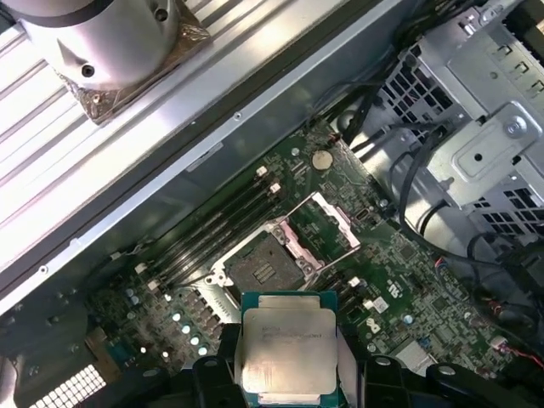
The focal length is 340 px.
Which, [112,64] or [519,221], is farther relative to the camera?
[112,64]

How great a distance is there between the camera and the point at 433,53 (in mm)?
261

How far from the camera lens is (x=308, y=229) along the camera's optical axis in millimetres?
333

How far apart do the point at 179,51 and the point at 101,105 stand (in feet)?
0.34

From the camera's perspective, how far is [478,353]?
1.054 feet

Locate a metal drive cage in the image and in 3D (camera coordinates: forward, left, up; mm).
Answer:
(476,144), at (254, -157, 48)

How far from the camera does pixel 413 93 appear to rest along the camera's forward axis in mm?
299

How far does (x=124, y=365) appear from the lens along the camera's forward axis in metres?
0.32

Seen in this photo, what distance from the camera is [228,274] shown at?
32.6cm

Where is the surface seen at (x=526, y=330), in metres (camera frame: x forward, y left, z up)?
(0.311, -0.240, -0.114)

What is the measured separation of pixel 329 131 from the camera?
0.34 m

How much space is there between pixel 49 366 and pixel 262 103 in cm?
23.5

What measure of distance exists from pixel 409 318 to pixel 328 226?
0.377 ft

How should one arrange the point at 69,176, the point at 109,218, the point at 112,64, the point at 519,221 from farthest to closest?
the point at 69,176 → the point at 112,64 → the point at 519,221 → the point at 109,218

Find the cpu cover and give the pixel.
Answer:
[331,223]

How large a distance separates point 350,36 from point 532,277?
22.4 centimetres

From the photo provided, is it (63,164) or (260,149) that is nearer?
(260,149)

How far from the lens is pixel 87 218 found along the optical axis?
186 mm

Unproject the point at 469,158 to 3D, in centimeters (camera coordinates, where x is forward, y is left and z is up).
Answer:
(25.3, -15.1, 3.7)
